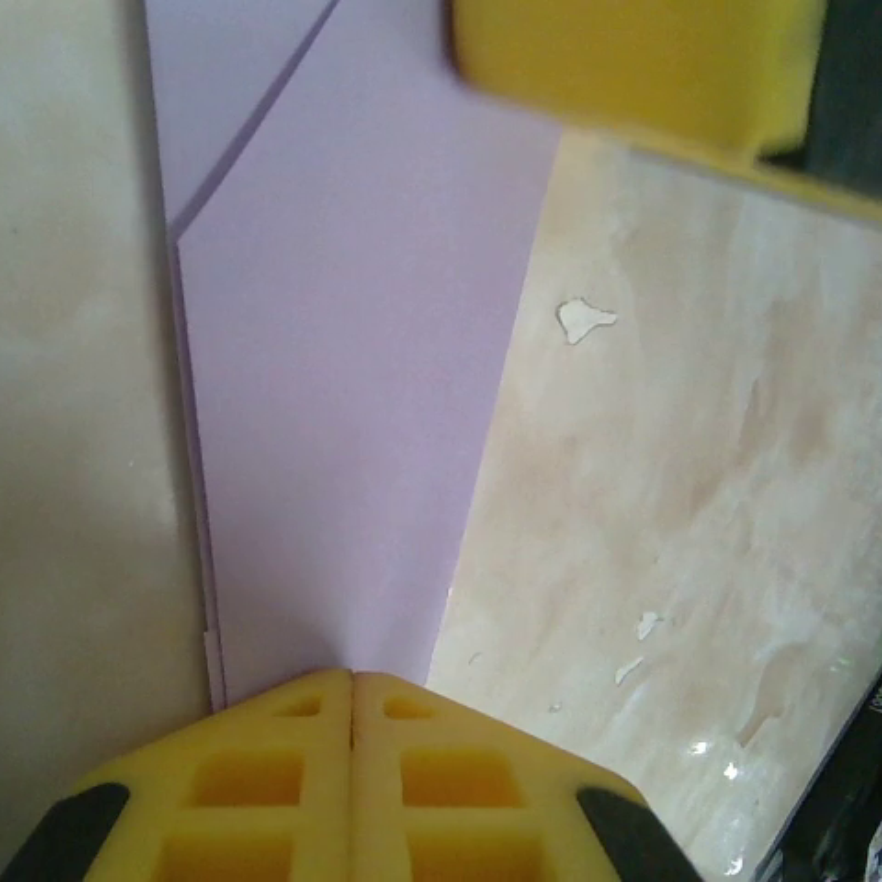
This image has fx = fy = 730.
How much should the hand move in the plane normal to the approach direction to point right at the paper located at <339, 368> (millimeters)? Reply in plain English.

To center the paper located at <339, 368> on the tool axis, the gripper moves 1 mm to the left and 44 mm up.

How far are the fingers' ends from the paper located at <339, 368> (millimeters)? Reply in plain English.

Measured from the fingertips, the paper located at <339, 368> is 45 mm away.

